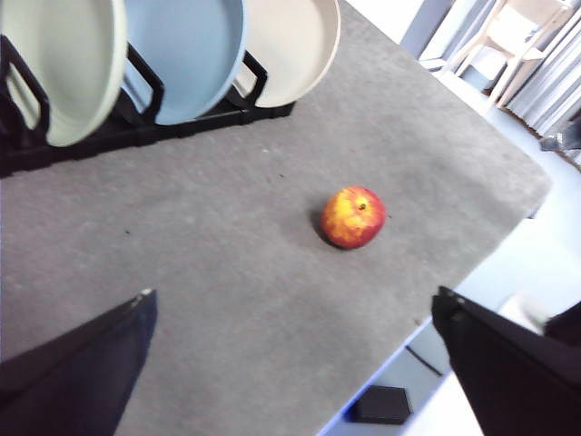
Point to the green plate, then give the depth in cm. -> [64, 64], 42 cm
